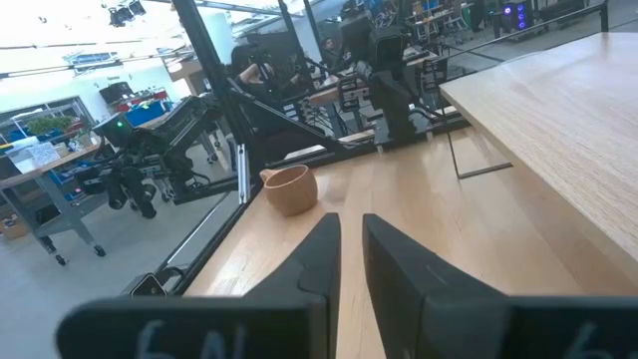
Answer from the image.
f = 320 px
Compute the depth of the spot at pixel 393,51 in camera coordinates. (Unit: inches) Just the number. 20.8
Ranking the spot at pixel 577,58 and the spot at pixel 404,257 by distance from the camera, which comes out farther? spot at pixel 577,58
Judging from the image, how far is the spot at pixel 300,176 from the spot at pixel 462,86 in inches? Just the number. 11.4
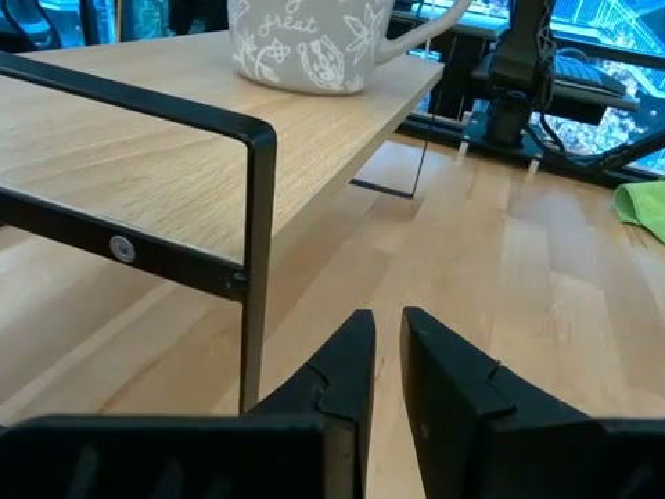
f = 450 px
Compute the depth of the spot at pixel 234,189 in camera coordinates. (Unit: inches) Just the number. 5.8
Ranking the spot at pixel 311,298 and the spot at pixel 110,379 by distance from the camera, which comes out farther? spot at pixel 311,298
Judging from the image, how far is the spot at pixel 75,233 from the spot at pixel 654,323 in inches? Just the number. 17.6
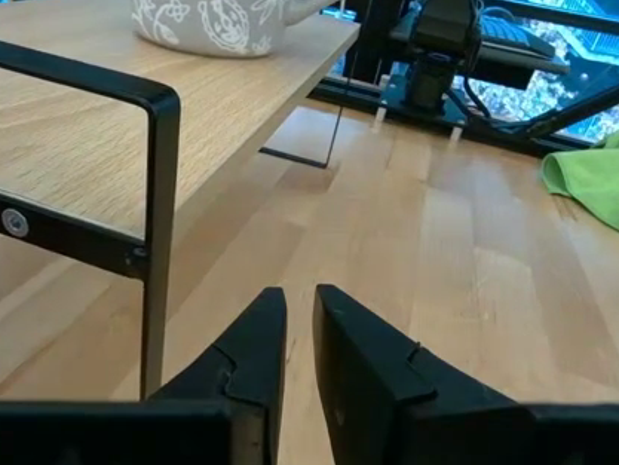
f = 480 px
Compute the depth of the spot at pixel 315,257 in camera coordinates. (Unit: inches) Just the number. 15.6
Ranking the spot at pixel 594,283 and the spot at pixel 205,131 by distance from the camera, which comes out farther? spot at pixel 594,283
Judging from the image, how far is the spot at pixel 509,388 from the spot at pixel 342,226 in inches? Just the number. 7.6
